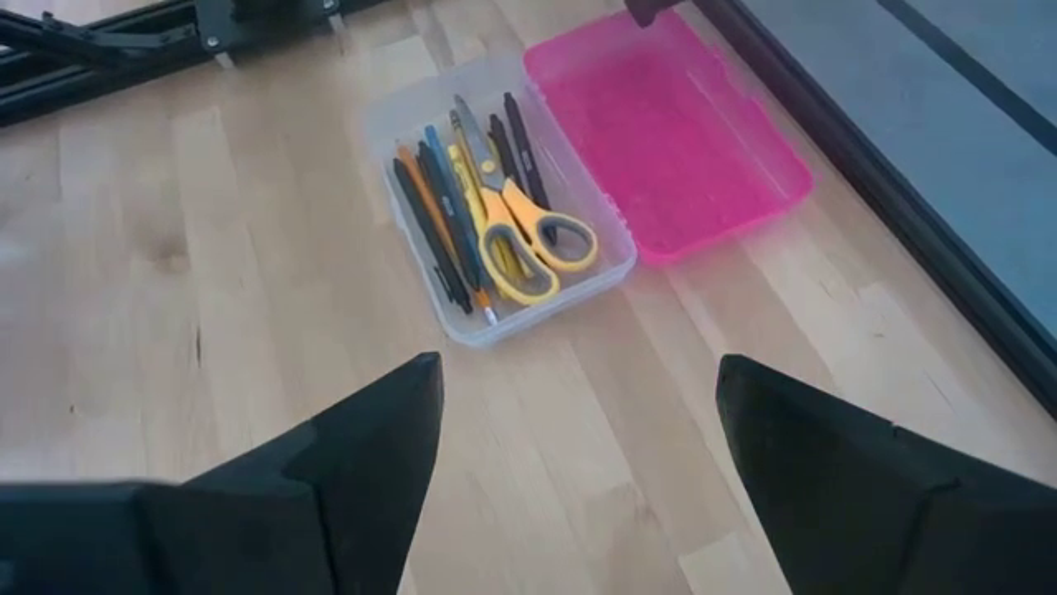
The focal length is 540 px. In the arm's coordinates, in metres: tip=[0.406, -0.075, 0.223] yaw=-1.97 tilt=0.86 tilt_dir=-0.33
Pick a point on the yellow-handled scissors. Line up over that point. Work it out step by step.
Yellow-handled scissors: at (527, 232)
Going straight down, the gripper lands at: (574, 513)
Error right in the picture ≈ -0.025 m
Error up in the picture ≈ 0.182 m
Picture right, in the arm's axes = (cos(yaw), sin(yaw)) = (cos(-1.97), sin(-1.97)) = (-0.389, -0.921)
Picture up, in the arm's axes = (-sin(yaw), cos(yaw)) = (0.921, -0.389)
Move = error right × picture right + error up × picture up = -0.025 × (-0.389, -0.921) + 0.182 × (0.921, -0.389) = (0.177, -0.048) m
New position = tip + move = (0.406, -0.075) + (0.177, -0.048) = (0.583, -0.123) m
Length of the move = √(0.177² + (-0.048)²) = 0.183 m
Already lined up (within 0.02 m)? 0.183 ≥ 0.02, so no
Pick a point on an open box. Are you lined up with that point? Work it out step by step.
Open box: at (494, 314)
Going straight down, the gripper lands at: (574, 513)
Error right in the picture ≈ -0.049 m
Error up in the picture ≈ 0.126 m
Picture right, in the arm's axes = (cos(yaw), sin(yaw)) = (cos(-1.97), sin(-1.97)) = (-0.389, -0.921)
Picture up, in the arm's axes = (-sin(yaw), cos(yaw)) = (0.921, -0.389)
Move = error right × picture right + error up × picture up = -0.049 × (-0.389, -0.921) + 0.126 × (0.921, -0.389) = (0.135, -0.004) m
New position = tip + move = (0.406, -0.075) + (0.135, -0.004) = (0.541, -0.079) m
Length of the move = √(0.135² + (-0.004)²) = 0.135 m
Lined up (within 0.02 m)? 0.135 ≥ 0.02, so no
